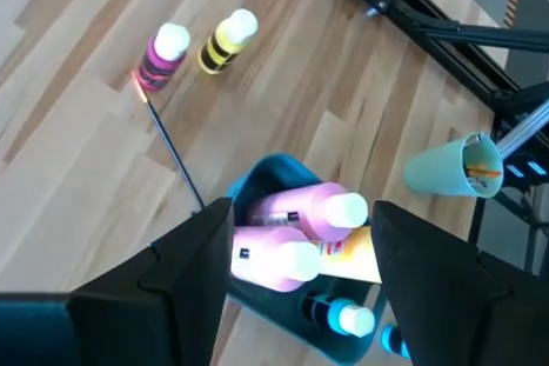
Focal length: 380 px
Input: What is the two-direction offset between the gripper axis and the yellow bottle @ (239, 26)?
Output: Left: 4 centimetres, up: 5 centimetres
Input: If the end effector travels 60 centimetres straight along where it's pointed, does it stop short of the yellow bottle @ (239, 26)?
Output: No
